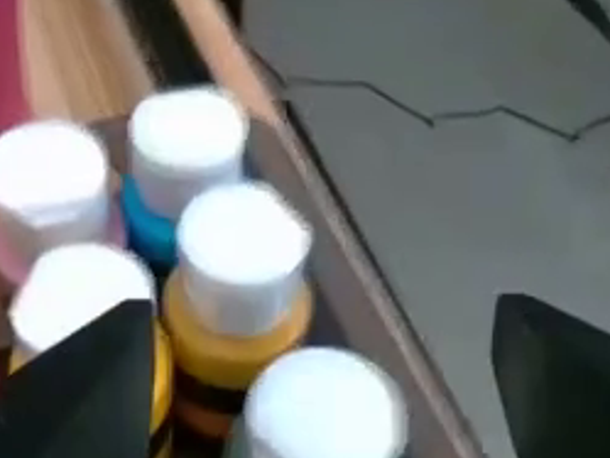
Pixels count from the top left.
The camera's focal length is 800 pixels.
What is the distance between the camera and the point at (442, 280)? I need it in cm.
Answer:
About 138 centimetres
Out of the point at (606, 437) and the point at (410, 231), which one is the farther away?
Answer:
The point at (410, 231)
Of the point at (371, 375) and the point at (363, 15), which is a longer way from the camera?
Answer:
The point at (363, 15)
